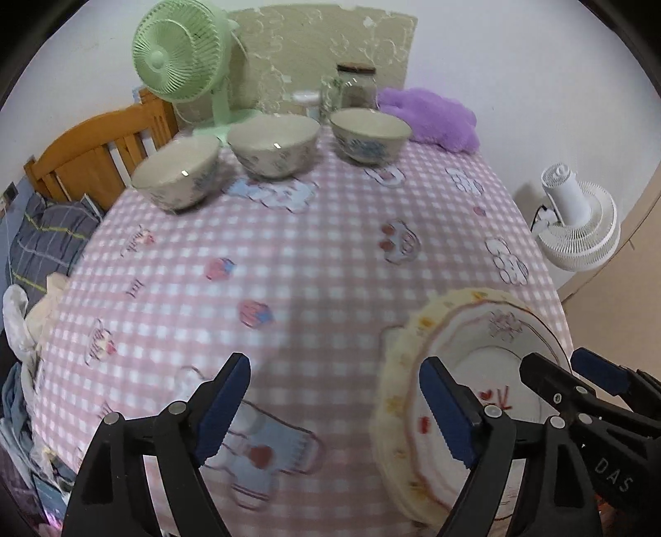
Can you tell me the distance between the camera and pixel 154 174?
0.253 metres

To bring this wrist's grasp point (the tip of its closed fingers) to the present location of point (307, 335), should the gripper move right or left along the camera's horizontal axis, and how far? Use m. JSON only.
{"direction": "left", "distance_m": 0.021}

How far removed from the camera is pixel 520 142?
0.451 metres

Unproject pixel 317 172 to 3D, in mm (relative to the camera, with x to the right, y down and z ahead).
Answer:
(-23, -166, 337)

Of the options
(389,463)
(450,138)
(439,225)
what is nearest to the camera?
(389,463)

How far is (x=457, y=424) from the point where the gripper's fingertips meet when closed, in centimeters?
7.4

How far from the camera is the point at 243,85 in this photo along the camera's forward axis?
40.6cm

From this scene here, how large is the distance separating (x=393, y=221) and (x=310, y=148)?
13.8 centimetres

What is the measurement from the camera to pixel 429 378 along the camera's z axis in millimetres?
102

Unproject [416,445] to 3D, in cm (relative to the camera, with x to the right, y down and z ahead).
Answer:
(5.0, 9.3, 12.5)

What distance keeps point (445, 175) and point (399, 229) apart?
18.2cm

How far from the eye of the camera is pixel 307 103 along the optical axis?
0.376 m

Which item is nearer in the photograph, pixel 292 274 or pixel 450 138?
pixel 292 274

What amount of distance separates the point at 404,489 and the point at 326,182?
34.5 cm

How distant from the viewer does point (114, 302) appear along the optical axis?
0.209 m

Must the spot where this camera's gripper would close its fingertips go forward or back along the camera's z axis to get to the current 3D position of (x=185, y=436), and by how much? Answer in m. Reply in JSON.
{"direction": "back", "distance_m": 0.071}

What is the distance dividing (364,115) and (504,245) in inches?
11.68

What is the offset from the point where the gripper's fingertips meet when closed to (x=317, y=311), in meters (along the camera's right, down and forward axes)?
(-0.014, -0.014, 0.094)

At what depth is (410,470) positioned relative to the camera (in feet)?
0.395

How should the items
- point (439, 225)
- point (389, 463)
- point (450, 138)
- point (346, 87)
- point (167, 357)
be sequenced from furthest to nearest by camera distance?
point (450, 138) > point (346, 87) > point (439, 225) > point (167, 357) > point (389, 463)

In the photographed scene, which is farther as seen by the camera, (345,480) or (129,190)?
(129,190)

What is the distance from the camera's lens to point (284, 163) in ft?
0.906

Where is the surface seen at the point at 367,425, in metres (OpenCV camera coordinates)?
(0.026, 0.106, 0.175)

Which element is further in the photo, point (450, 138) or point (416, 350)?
point (450, 138)

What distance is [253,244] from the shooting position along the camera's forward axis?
0.852 ft

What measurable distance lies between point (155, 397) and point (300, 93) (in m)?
0.515

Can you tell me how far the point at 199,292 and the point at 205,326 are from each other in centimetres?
3.9
